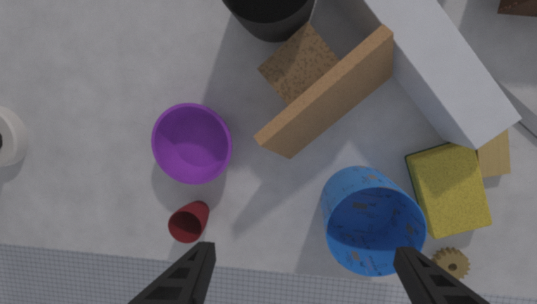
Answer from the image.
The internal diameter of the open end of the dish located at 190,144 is 96 millimetres.
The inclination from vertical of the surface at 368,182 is 1°.
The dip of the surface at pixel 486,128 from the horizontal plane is 0°.
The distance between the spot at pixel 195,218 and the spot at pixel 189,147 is 106 millimetres.
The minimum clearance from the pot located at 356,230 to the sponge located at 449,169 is 23 millimetres.
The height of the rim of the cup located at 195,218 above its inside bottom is 51 millimetres.
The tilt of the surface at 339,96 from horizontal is 63°.
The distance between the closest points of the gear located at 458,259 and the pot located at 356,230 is 79 millimetres.
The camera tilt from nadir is 13°.
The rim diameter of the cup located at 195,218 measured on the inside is 43 millimetres.
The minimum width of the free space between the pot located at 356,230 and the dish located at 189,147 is 127 millimetres.
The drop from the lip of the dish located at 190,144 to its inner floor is 32 millimetres.
